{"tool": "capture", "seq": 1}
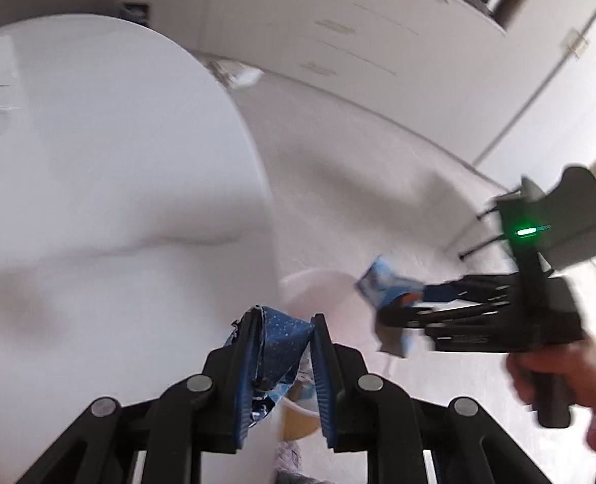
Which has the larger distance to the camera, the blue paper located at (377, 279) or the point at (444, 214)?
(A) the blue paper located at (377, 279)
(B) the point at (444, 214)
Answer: (B) the point at (444, 214)
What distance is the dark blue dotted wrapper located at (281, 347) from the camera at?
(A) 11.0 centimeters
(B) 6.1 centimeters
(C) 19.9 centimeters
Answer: (A) 11.0 centimeters
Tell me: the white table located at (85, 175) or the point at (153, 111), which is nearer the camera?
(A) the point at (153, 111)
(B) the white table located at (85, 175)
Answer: (B) the white table located at (85, 175)
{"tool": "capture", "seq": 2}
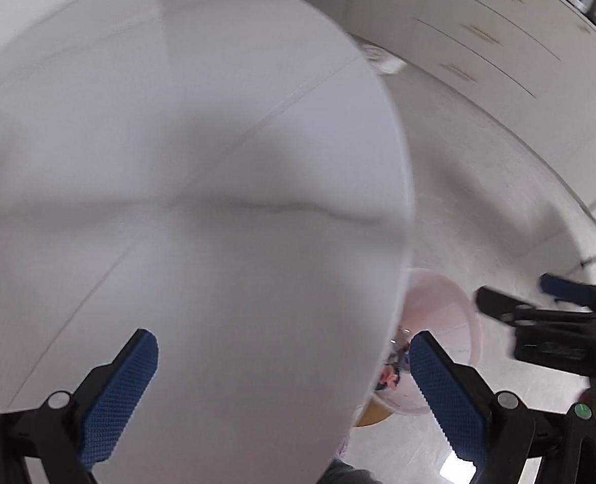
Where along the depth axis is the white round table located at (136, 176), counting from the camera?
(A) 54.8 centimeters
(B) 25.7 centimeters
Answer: (B) 25.7 centimeters
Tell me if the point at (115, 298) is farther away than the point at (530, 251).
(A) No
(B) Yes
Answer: (A) No
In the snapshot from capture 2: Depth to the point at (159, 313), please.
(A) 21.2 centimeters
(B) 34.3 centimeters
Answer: (A) 21.2 centimeters
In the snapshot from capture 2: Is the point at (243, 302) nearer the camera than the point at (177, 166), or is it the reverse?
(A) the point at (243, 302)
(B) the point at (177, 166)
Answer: (A) the point at (243, 302)
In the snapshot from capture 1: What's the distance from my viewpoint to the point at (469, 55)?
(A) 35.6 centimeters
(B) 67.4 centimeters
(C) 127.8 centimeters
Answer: (C) 127.8 centimeters
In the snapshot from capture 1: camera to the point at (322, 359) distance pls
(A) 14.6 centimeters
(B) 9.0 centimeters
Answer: (B) 9.0 centimeters
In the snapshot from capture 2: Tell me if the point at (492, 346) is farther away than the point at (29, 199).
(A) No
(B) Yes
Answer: (B) Yes
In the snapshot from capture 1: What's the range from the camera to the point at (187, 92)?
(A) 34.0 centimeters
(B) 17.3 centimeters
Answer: (A) 34.0 centimeters
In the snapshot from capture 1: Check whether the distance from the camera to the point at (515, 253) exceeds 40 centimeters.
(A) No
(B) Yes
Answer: (A) No
